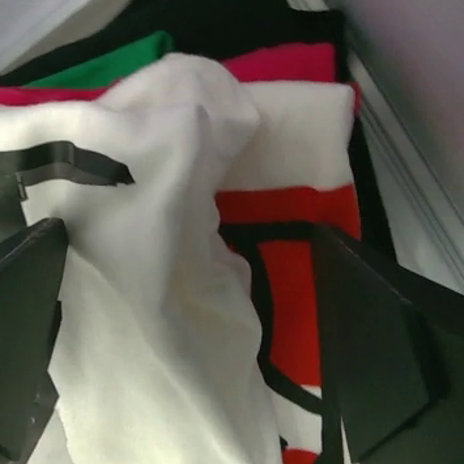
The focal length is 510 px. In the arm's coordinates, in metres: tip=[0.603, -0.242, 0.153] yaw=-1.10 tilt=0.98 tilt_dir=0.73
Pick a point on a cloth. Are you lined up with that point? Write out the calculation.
Cloth: at (166, 407)
Going straight down, the gripper lands at: (183, 236)
Offset right in the image ≈ 0.002 m
Offset up in the image ≈ -0.042 m
Image right, in the arm's axes = (cos(yaw), sin(yaw)) = (cos(-1.10), sin(-1.10)) = (0.454, -0.891)
Image up, in the arm's axes = (-sin(yaw), cos(yaw)) = (0.891, 0.454)
Move = offset right * image right + offset up * image up = 0.002 * (0.454, -0.891) + (-0.042) * (0.891, 0.454) = (-0.037, -0.021) m
New position = tip + move = (0.603, -0.242) + (-0.037, -0.021) = (0.566, -0.263) m
Distance to move = sqrt((-0.037)^2 + (-0.021)^2) = 0.043 m
Lined up (within 0.02 m)? 0.043 >= 0.02, so no
